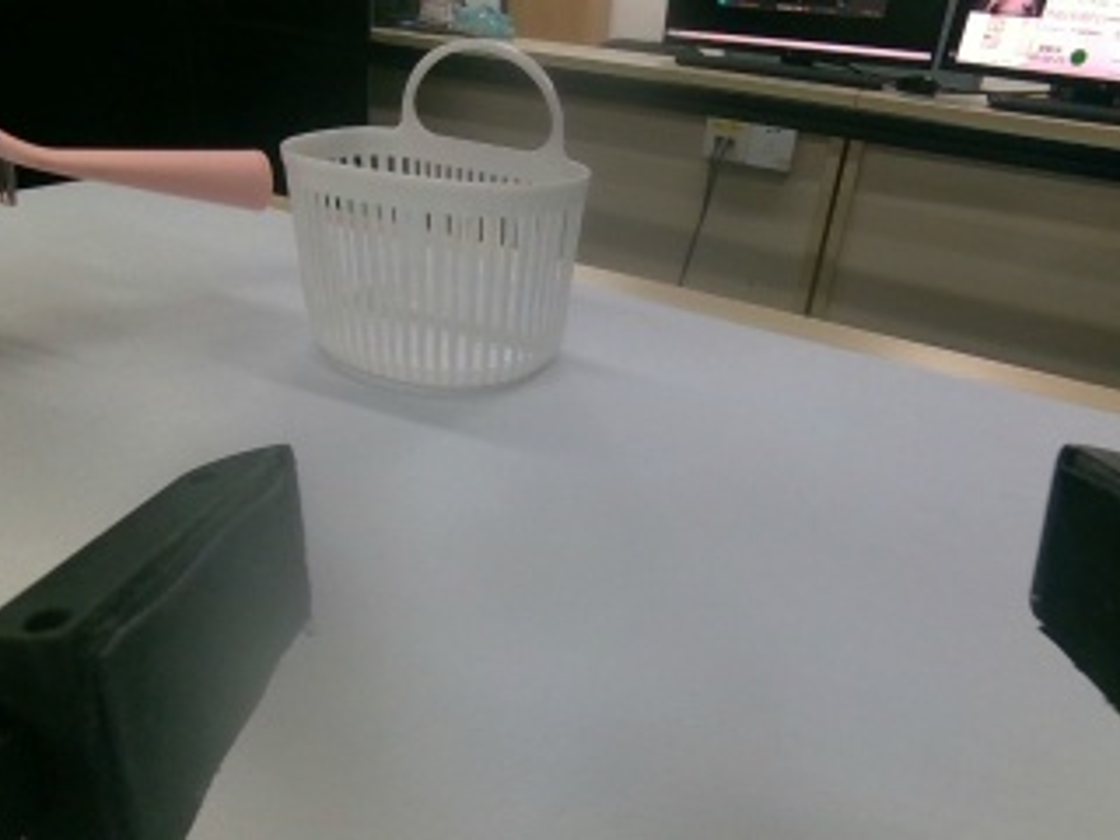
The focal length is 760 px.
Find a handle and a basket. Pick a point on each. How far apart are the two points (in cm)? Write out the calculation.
Handle: pixel (481, 47), depth ≈ 35.4 cm
Basket: pixel (435, 218), depth ≈ 29.9 cm
Gap in the image plane ≈ 9.5 cm
Depth gap = 35.4 - 29.9 = 5.5 cm
Distance = √(gap in the image plane² + depth gap²) = √(9.5² + 5.5²) = 11.0 cm
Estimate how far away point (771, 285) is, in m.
1.547
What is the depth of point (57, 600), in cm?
5.7
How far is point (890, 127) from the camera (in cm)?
133.7
